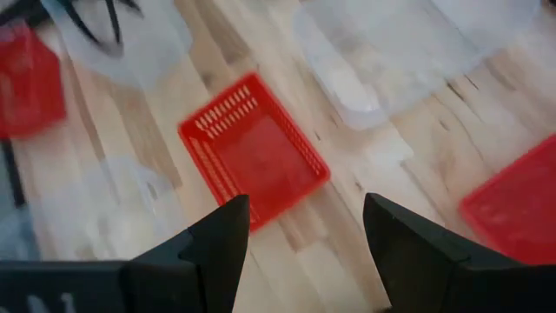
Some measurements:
Is the gripper to the left of the red basket at pixel 257,160 in the image? Return a boolean. Answer: False
Find the distance between the red basket at pixel 257,160 and the camera. Measure in centimetres. Answer: 36 centimetres or so.
